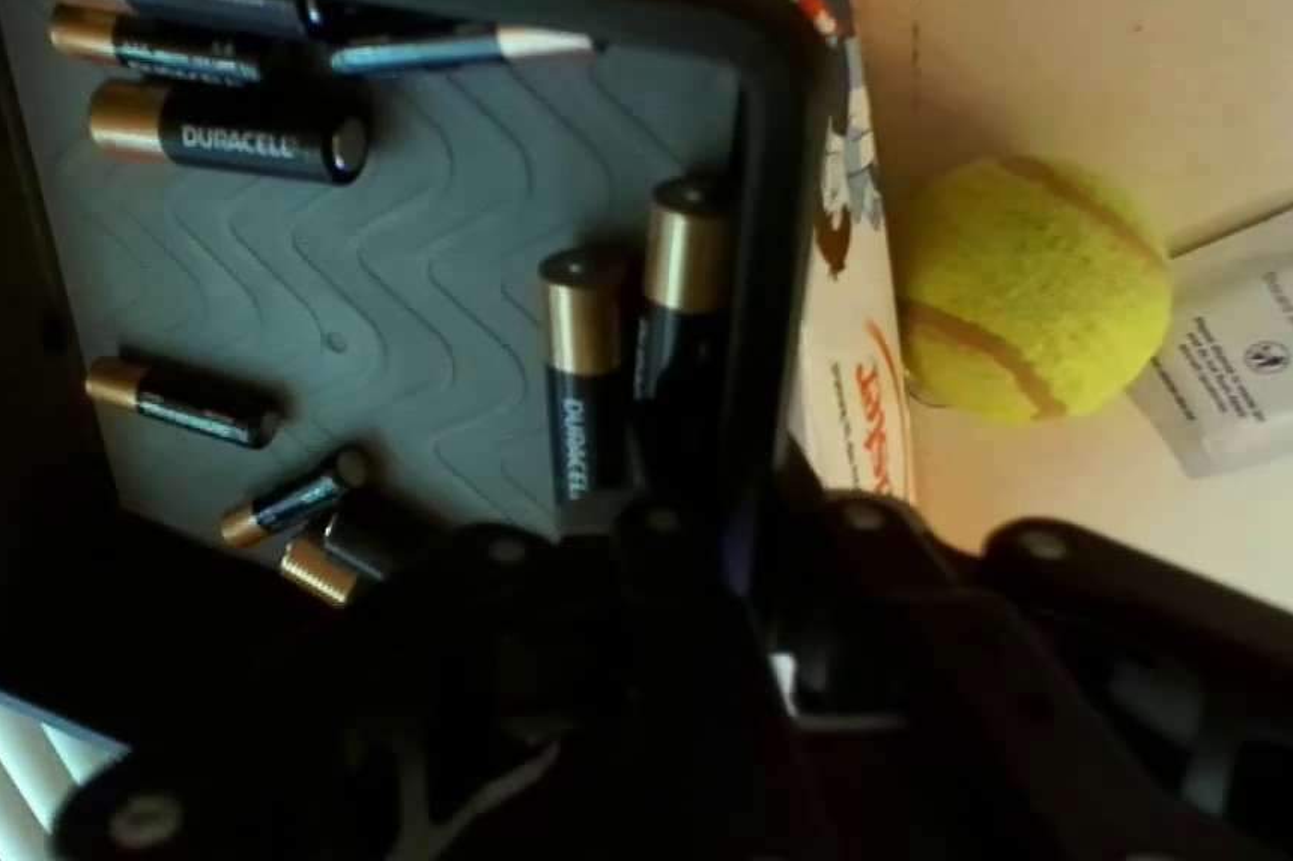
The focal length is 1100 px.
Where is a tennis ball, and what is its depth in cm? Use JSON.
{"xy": [1032, 262], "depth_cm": 23.3}
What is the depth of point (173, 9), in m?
0.168
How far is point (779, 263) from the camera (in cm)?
11.5
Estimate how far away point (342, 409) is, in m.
0.215
